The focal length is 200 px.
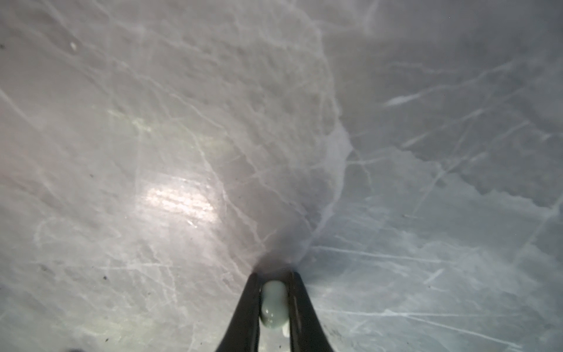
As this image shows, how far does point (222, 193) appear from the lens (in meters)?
0.079

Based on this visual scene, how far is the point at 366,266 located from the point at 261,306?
52 millimetres

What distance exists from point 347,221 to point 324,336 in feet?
0.132

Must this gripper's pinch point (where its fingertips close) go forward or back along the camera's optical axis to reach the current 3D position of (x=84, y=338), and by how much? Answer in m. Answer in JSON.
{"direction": "forward", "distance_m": 0.017}

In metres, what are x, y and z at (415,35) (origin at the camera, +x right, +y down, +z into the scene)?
(0.043, -0.039, 0.060)

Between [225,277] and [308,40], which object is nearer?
[308,40]

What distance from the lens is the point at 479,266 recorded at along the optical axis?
0.096 m

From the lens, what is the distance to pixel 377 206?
83mm

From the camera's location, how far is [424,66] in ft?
0.209

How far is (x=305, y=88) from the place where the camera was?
0.065 meters

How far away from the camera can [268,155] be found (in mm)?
74

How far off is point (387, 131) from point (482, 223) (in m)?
0.064

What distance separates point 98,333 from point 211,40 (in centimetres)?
15.5

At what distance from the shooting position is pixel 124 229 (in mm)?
85

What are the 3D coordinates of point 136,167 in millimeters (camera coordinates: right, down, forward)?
(-52, -1, 74)

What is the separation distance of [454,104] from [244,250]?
9.7 cm

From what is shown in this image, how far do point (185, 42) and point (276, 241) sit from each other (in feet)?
0.255

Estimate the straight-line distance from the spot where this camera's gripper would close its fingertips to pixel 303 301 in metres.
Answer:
0.024

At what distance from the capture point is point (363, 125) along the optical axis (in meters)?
0.070

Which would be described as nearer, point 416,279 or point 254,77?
point 254,77

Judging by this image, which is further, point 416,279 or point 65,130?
point 416,279

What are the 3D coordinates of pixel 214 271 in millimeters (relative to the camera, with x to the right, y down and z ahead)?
(-29, 46, 95)

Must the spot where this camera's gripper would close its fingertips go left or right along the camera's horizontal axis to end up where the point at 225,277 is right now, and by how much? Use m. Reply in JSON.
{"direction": "left", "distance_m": 0.023}

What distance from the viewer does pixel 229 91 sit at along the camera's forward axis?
65 millimetres

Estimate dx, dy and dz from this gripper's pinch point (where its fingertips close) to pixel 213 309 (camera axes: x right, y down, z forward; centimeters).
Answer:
(-3.1, 1.9, 1.0)
